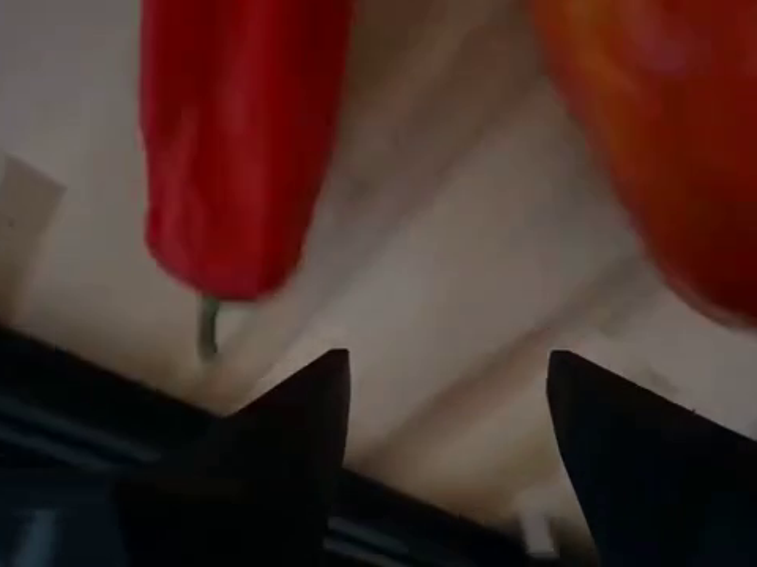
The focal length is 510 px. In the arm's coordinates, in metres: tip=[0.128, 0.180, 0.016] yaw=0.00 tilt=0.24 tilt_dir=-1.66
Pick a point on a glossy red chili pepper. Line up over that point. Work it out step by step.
Glossy red chili pepper: at (238, 133)
Where the gripper would land: (451, 279)
Error right in the image ≈ -0.039 m
Error up in the image ≈ 0.051 m
Image right, in the arm's axes = (cos(yaw), sin(yaw)) = (cos(0.00), sin(0.00)) = (1.000, 0.000)
Image up, in the arm's axes = (-sin(yaw), cos(yaw)) = (0.000, 1.000)
Move = error right × image right + error up × image up = -0.039 × (1.000, 0.000) + 0.051 × (0.000, 1.000) = (-0.039, 0.051) m
Target = tip + move = (0.128, 0.180) + (-0.039, 0.051) = (0.089, 0.231) m
Length of the move = √((-0.039)² + 0.051²) = 0.064 m
Already lined up (within 0.02 m)? 0.064 ≥ 0.02, so no
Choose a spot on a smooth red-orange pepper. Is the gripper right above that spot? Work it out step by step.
Smooth red-orange pepper: at (724, 150)
Where the gripper would land: (451, 279)
Error right in the image ≈ 0.032 m
Error up in the image ≈ 0.054 m
Image right, in the arm's axes = (cos(yaw), sin(yaw)) = (cos(0.00), sin(0.00)) = (1.000, 0.000)
Image up, in the arm's axes = (-sin(yaw), cos(yaw)) = (0.000, 1.000)
Move = error right × image right + error up × image up = 0.032 × (1.000, 0.000) + 0.054 × (0.000, 1.000) = (0.032, 0.054) m
Target = tip + move = (0.128, 0.180) + (0.032, 0.054) = (0.160, 0.234) m
Length of the move = √(0.032² + 0.054²) = 0.063 m
Lined up (within 0.02 m)? 0.063 ≥ 0.02, so no
